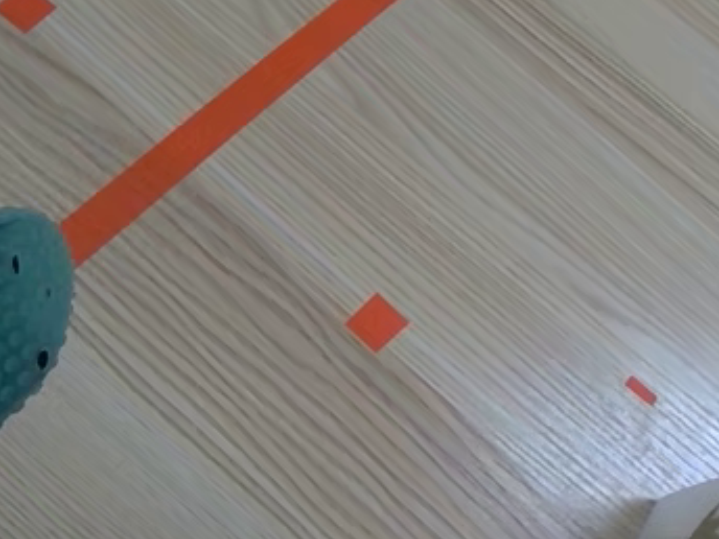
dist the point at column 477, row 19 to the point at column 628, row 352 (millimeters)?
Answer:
184
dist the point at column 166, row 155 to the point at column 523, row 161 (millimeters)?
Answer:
165
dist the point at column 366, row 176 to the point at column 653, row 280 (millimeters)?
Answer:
144
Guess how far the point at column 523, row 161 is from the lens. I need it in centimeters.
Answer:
39
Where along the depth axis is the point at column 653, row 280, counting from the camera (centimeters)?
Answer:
38
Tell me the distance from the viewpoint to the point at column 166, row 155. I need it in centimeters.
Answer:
38
